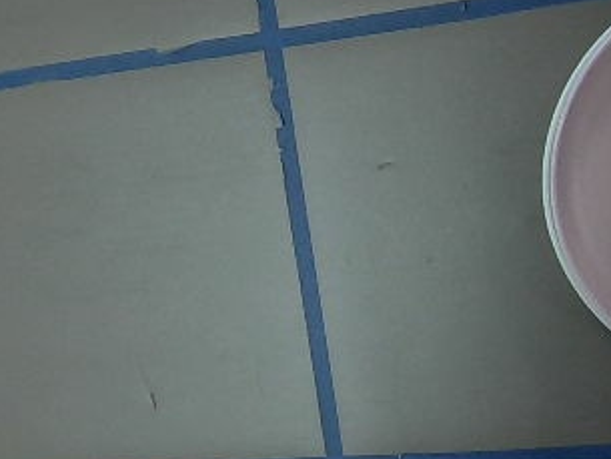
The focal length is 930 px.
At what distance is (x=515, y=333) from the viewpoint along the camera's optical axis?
49.3cm

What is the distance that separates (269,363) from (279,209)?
8.9 centimetres

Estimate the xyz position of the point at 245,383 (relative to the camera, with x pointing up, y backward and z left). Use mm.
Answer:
(-87, -535, 34)

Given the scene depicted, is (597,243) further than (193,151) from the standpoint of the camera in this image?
No

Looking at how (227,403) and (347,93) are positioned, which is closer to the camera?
(347,93)

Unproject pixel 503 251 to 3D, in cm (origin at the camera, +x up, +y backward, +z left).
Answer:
(-1.1, -48.4, -10.3)

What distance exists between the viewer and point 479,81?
18.33 inches

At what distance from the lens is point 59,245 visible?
21.23 inches

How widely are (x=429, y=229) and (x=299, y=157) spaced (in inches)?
3.11

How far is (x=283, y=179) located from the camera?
0.501 meters

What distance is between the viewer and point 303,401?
0.529 meters

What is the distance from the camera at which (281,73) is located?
487 millimetres

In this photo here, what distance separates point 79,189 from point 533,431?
283 millimetres

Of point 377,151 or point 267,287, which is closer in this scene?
point 377,151

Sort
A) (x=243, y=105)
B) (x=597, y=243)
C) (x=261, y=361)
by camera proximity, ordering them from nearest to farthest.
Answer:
(x=597, y=243) → (x=243, y=105) → (x=261, y=361)

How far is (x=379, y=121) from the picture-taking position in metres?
0.482

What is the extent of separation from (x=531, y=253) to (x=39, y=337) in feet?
0.949

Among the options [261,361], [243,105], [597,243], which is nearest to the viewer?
[597,243]

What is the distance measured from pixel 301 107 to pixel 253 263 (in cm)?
9.2

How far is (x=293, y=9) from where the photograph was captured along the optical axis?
0.478 meters

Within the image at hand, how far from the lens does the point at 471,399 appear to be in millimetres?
507

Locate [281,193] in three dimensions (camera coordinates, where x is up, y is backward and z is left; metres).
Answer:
(0.020, -0.503, 0.013)

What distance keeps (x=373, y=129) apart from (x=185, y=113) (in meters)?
0.104
